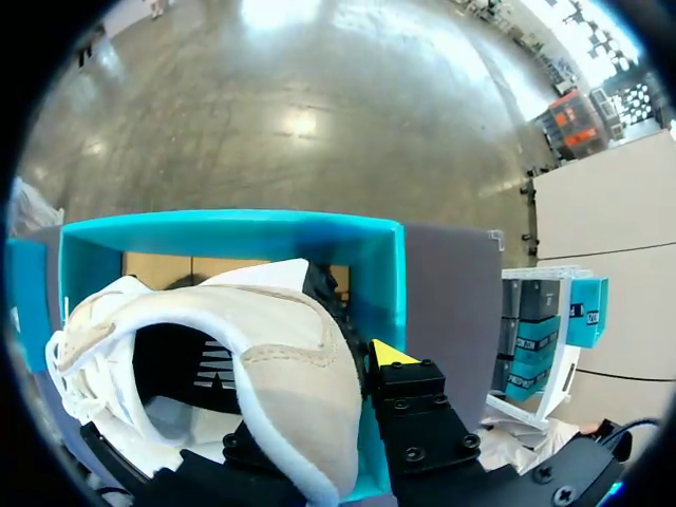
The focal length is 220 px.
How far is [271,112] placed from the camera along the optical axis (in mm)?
1057

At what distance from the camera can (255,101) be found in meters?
1.031

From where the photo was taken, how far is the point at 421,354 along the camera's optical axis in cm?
31.9

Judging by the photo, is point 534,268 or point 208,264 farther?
point 534,268

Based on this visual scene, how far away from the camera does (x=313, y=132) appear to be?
3.658 feet

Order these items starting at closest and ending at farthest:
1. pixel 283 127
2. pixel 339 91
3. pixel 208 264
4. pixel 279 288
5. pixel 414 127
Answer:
1. pixel 279 288
2. pixel 208 264
3. pixel 283 127
4. pixel 339 91
5. pixel 414 127

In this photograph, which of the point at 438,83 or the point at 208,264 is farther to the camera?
the point at 438,83

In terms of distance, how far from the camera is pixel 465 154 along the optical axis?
142.1 cm

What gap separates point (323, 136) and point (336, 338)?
1289mm

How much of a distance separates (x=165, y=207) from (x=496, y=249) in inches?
55.38

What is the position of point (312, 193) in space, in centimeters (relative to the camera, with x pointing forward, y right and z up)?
(108.5, -20.7, 33.5)

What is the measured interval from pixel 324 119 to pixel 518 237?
1.753 meters

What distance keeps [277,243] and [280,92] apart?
4.740 ft

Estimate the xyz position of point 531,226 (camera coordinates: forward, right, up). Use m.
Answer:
(1.604, 1.711, 0.317)

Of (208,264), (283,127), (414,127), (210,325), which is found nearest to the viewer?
(210,325)

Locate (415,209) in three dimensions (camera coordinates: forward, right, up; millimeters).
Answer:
(1244, 367, 293)

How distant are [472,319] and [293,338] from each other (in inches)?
14.85

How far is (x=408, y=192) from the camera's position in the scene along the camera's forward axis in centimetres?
124.0

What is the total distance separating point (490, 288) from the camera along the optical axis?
36.9 centimetres

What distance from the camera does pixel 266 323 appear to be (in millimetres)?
71

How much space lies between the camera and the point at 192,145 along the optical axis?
0.909m

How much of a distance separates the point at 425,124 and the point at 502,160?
2.909 ft

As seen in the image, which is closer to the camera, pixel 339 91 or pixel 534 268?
pixel 534 268
